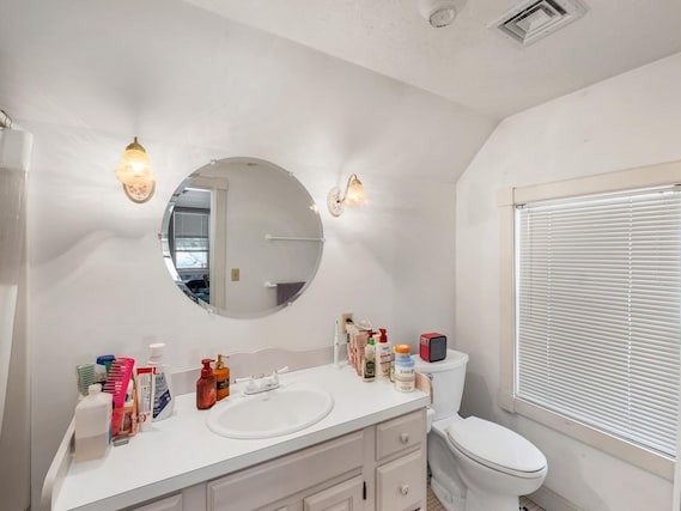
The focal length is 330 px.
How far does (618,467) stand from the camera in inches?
62.1

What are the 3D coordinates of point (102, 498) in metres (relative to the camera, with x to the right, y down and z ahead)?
(-0.61, 0.62, 0.85)

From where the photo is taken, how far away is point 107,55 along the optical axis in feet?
3.71

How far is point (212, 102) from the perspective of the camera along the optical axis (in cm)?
136

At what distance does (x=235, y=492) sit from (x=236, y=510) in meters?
0.06

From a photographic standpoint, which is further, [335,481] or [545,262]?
[545,262]

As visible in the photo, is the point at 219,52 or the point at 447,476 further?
the point at 447,476

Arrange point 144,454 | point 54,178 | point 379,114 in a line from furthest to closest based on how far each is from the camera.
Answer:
point 379,114, point 54,178, point 144,454

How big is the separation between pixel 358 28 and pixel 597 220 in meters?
1.47

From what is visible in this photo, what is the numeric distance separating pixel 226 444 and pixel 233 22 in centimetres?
146

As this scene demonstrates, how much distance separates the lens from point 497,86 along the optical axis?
1.66 m

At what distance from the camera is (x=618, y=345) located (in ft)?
5.25

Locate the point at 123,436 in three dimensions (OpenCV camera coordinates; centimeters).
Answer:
(-70, 59, 108)

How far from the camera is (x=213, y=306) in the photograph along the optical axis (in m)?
1.50

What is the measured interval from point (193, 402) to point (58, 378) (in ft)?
1.56

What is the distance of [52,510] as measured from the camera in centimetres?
80

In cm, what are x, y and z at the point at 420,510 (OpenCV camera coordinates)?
(35, 111, 143)

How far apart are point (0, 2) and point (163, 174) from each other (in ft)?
2.05

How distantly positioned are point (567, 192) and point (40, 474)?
2.58 metres

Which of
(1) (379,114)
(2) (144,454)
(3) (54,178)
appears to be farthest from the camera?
(1) (379,114)

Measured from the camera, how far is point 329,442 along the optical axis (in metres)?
1.19

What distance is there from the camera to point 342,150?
1780 mm
